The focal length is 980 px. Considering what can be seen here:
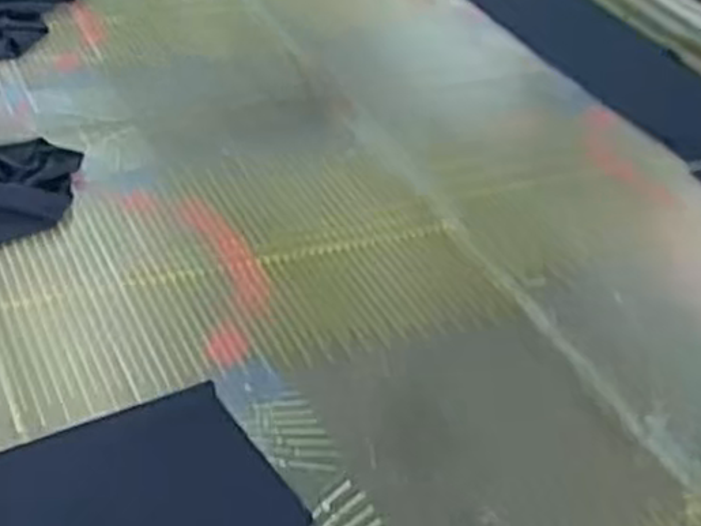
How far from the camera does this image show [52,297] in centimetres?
85.9

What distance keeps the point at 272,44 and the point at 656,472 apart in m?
0.699

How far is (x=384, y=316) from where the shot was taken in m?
0.932

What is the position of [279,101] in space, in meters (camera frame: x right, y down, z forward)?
(-0.087, -0.198, 1.198)

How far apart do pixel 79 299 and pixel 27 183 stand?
0.456 feet

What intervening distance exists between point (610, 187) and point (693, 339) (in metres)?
0.217

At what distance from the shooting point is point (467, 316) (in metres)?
0.955

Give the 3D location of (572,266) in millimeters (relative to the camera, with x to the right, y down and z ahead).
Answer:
(218, 1, 1063)

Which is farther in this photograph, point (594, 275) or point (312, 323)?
point (594, 275)

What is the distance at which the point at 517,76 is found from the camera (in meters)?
1.397

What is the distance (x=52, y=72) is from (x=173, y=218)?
0.978ft

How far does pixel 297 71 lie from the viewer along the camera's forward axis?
125.4cm

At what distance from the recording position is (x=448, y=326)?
0.941 metres

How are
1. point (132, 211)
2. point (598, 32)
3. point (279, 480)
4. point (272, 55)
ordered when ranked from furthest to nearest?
point (598, 32), point (272, 55), point (132, 211), point (279, 480)

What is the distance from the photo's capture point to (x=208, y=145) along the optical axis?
42.66 inches

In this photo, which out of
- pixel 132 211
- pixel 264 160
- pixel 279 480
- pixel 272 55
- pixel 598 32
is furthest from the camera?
pixel 598 32

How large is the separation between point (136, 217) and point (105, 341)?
167 mm

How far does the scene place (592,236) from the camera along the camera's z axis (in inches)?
43.46

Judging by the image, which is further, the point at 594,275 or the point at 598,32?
the point at 598,32

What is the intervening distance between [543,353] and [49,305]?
1.471ft

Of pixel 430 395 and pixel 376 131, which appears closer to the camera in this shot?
pixel 430 395

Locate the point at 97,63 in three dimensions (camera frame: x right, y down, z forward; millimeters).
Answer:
(-310, -245, 1161)

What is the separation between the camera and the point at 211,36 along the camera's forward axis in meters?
1.256
